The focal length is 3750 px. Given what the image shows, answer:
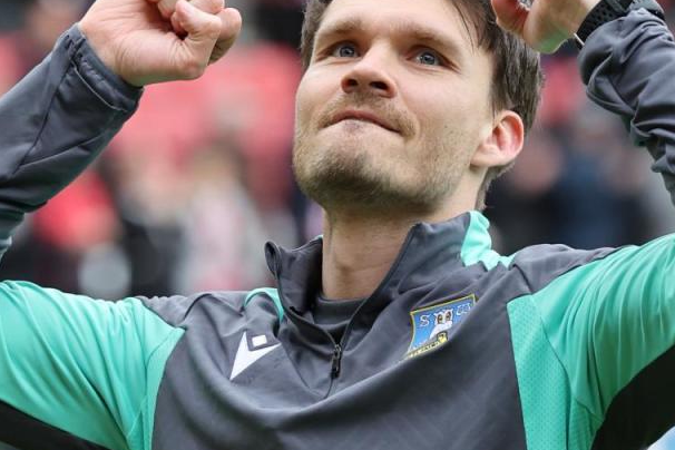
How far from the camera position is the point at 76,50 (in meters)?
7.33

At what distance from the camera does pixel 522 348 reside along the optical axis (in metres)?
6.52

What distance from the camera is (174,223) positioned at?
19.9 meters

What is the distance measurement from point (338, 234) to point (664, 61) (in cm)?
126

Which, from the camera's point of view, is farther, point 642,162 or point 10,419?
point 642,162

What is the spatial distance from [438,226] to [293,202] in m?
14.8

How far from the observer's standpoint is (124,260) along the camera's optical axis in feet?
63.1

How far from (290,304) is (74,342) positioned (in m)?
0.43

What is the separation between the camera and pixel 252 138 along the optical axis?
73.9 ft

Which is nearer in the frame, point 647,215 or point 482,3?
point 482,3

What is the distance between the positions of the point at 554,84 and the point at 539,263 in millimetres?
17865

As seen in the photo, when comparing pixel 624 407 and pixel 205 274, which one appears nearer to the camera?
pixel 624 407

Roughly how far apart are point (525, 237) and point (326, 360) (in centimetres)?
1480

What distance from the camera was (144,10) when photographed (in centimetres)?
748

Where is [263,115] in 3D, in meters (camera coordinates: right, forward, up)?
(-0.46, 23.32, 0.68)

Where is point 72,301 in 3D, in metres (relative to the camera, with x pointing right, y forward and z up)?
(-0.53, 7.50, -0.15)

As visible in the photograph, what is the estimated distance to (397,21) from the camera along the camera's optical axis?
7278mm

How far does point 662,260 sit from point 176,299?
168 centimetres

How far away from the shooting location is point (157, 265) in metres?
19.2

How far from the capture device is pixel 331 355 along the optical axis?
6911mm

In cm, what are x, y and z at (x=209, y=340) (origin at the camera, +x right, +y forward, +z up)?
(-25, 722, -22)
